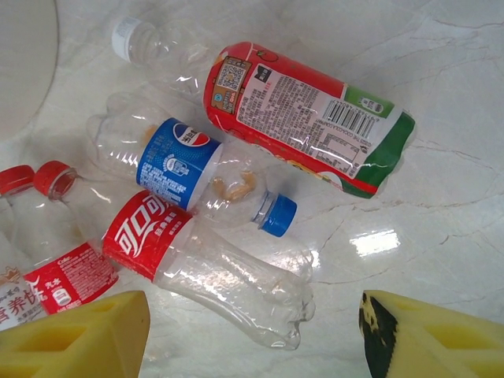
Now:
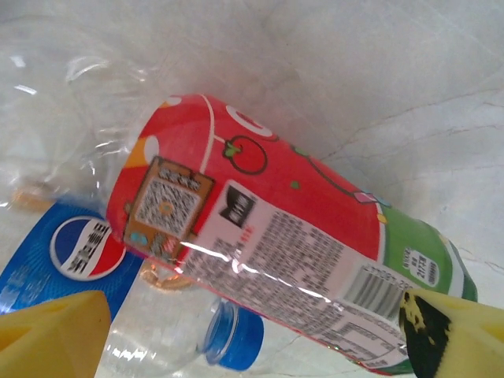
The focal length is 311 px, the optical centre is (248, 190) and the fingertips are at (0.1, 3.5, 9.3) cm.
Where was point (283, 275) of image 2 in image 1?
[287, 105]
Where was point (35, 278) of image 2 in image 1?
[166, 142]
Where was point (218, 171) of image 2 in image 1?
[254, 59]
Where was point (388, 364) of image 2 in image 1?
[359, 164]
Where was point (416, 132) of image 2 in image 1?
[375, 61]
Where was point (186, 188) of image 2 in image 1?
[239, 67]
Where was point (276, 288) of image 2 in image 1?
[285, 115]
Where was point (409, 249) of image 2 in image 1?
[363, 97]
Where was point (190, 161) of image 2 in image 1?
[241, 56]
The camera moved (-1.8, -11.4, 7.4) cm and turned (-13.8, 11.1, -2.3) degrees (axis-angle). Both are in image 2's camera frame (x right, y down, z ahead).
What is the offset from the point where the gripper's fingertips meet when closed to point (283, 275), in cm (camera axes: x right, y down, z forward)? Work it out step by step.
In image 1: (287, 105)
Lens distortion: small
With the camera's turn undone = (287, 105) rotated by (13.8, -11.1, 2.3) degrees = (232, 18)
Disparity in y = 18 - 275 = -257 px
Pixels from centre = 18 - 190 = -172 px
Depth = (focal length * move down - pixels from centre * move ahead) / disparity = (311 * (-11.4) - (-172) * 7.4) / (-257) = (-3545.4 - (-1272.8)) / (-257) = -2272.6 / (-257) = 8.8 cm
Right of the camera = (x - centre x) * depth / focal length = (283 - 248) * 8.8 / 311 = 1.0 cm
Down from the camera = (y - centre y) * depth / focal length = (275 - 190) * 8.8 / 311 = 2.4 cm
From the fingertips = (right, down, depth) - fingertips = (1.0, 2.4, 8.8) - (0.1, 3.5, 9.3) = (0.9, -1.1, -0.5) cm
Between the fingers? maybe
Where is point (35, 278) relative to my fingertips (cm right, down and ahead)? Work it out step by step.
In image 1: (166, 142)
Lens distortion: small
With the camera's turn undone = (166, 142) rotated by (13.8, -11.1, 2.3) degrees = (92, 48)
Disparity in y = 48 - 278 = -230 px
Pixels from centre = 48 - 190 = -142 px
Depth = (focal length * move down - pixels from centre * move ahead) / disparity = (311 * (-11.4) - (-142) * 7.4) / (-230) = (-3545.4 - (-1050.8)) / (-230) = -2494.6 / (-230) = 10.8 cm
Right of the camera = (x - centre x) * depth / focal length = (35 - 248) * 10.8 / 311 = -7.4 cm
Down from the camera = (y - centre y) * depth / focal length = (278 - 190) * 10.8 / 311 = 3.1 cm
From the fingertips = (right, down, depth) - fingertips = (-7.4, 3.1, 10.8) - (0.1, 3.5, 9.3) = (-7.5, -0.4, 1.5) cm
Between the fingers? no
